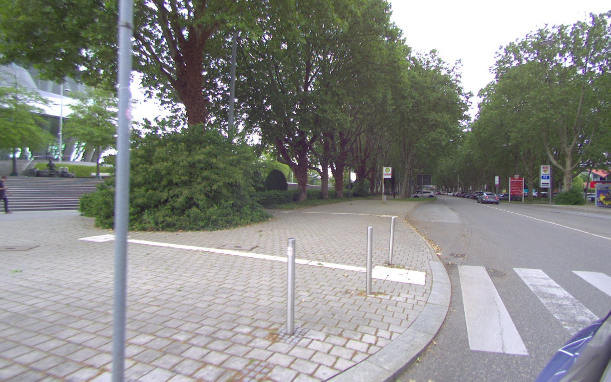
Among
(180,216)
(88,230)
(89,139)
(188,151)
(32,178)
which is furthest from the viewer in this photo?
(89,139)

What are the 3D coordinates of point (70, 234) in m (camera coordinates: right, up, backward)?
(-6.18, -1.11, -8.77)

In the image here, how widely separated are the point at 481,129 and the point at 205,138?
66.7 meters

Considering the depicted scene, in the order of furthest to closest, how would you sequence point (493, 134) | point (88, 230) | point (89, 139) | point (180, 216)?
point (493, 134) > point (89, 139) > point (180, 216) > point (88, 230)

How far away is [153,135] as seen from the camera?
1336 centimetres

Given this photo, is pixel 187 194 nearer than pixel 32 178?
Yes

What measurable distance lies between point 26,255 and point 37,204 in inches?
654

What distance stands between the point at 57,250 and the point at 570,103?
53.3 m

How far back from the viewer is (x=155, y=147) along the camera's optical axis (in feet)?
36.8

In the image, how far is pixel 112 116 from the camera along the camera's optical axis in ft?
111

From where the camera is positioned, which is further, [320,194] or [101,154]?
[320,194]

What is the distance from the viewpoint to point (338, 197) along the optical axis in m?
40.6

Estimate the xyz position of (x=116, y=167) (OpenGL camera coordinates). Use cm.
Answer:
(-630, 75, -1107)

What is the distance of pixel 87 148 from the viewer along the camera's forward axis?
104 ft

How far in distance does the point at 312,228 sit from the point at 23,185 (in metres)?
23.8

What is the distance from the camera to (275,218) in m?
14.1

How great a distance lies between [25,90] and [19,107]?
705cm

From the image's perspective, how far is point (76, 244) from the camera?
7505 millimetres

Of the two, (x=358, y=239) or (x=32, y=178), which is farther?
(x=32, y=178)

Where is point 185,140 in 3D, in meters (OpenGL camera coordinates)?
(-4.28, 1.73, -11.90)

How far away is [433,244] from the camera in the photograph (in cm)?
926

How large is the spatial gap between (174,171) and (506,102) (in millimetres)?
44868

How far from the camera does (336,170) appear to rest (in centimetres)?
4120
